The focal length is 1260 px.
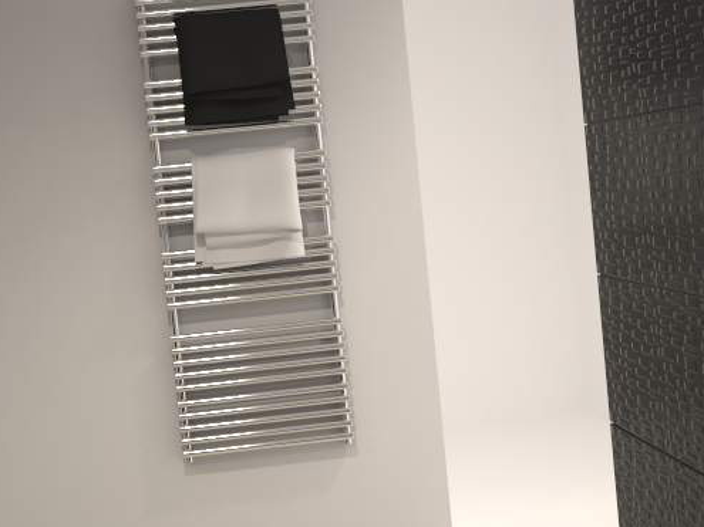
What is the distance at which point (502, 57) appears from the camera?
6.57m

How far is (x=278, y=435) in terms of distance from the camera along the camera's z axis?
3.51m

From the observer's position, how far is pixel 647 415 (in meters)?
2.19

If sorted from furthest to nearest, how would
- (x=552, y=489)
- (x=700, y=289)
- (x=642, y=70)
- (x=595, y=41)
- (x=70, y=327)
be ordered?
(x=552, y=489) > (x=70, y=327) > (x=595, y=41) > (x=642, y=70) > (x=700, y=289)

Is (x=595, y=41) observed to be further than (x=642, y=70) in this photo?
Yes

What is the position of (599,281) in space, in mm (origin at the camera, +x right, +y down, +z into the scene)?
(459, 34, 2372)

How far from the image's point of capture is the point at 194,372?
3.43 meters

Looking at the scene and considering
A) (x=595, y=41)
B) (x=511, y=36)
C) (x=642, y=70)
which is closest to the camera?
(x=642, y=70)

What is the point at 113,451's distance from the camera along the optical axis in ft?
11.3

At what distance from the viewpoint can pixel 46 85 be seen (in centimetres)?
337

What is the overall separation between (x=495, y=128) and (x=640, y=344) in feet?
14.7

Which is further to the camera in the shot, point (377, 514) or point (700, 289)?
point (377, 514)

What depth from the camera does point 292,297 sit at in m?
3.49

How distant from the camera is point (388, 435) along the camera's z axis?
11.6 ft

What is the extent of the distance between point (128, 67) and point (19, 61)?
294 mm

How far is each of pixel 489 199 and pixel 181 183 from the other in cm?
338

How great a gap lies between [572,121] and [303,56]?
3209mm

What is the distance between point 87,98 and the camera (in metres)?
3.39

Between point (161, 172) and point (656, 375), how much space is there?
1.68 metres

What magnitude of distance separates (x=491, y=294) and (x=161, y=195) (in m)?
3.49

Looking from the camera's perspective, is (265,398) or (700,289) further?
(265,398)

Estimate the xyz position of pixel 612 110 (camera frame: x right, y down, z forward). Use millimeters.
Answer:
(448, -265, 2199)

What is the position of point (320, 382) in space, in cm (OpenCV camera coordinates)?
(-9, 33, 351)
